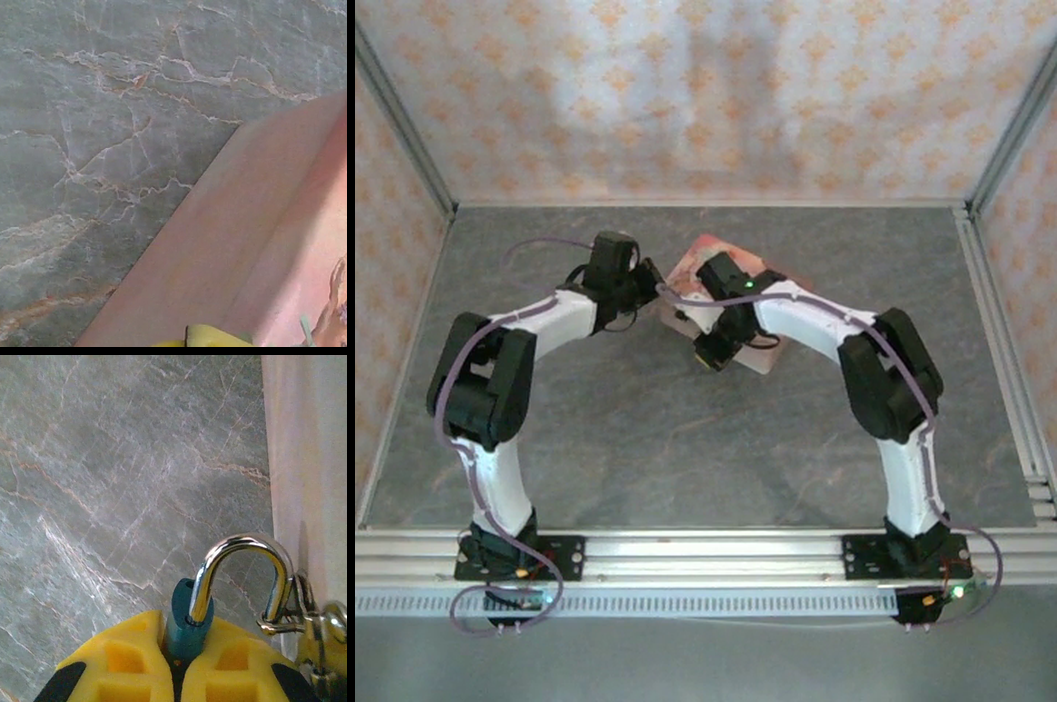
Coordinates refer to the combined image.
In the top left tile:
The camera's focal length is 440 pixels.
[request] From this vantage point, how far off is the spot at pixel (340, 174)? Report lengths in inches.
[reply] 5.2 in.
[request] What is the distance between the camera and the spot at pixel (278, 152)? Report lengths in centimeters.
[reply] 17.3 cm.
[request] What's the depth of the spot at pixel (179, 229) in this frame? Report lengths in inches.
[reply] 6.9 in.
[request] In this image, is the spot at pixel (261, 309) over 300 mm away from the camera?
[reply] No.
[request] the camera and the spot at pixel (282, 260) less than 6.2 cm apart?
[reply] No.
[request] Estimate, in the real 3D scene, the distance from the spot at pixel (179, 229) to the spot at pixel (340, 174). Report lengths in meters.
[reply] 0.068 m.
